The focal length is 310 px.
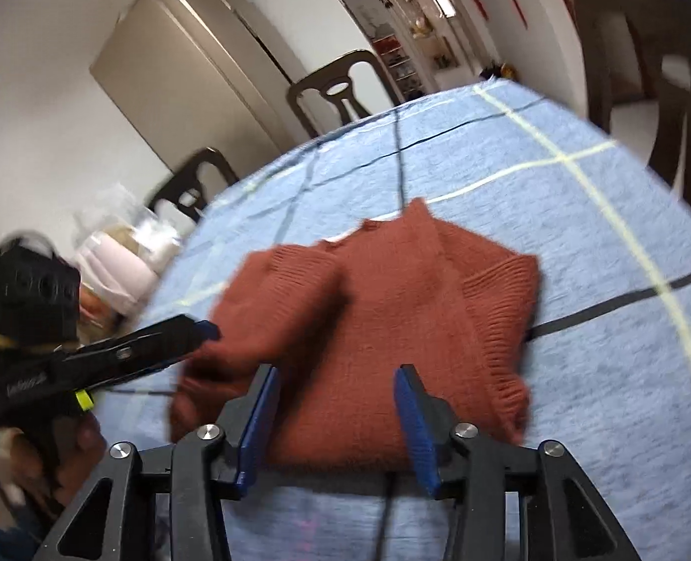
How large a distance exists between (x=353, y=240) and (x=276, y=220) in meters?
0.20

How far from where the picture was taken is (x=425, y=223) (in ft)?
0.68

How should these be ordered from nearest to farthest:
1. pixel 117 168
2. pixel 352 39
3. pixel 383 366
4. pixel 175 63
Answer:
pixel 383 366, pixel 175 63, pixel 117 168, pixel 352 39

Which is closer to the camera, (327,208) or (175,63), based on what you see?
(327,208)

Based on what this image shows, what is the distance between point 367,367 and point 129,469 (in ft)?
0.38

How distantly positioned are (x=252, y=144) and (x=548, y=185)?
1.22 m

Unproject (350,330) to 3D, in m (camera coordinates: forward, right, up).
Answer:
(0.175, 0.003, -0.029)

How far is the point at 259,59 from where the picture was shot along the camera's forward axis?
108.5 centimetres

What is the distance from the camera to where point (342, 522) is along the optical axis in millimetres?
112

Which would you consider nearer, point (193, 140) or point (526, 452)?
point (526, 452)

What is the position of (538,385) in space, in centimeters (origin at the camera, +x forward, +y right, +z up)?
(11.3, 8.8, -4.6)

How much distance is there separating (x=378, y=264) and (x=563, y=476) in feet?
0.56

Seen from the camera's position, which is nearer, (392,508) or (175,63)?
(392,508)

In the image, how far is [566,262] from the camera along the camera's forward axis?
0.14 meters

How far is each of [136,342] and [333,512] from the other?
0.12 meters

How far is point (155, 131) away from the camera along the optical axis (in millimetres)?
1115

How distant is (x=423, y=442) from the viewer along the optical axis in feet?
0.25

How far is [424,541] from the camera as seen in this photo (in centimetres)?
8.9

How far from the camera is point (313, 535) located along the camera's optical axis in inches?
4.41

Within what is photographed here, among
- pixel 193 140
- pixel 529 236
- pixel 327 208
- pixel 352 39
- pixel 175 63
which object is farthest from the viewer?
pixel 352 39

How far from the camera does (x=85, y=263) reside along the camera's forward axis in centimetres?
49.6

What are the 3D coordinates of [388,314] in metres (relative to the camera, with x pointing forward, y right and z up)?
(0.170, 0.024, -0.019)

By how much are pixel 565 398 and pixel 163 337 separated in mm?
180
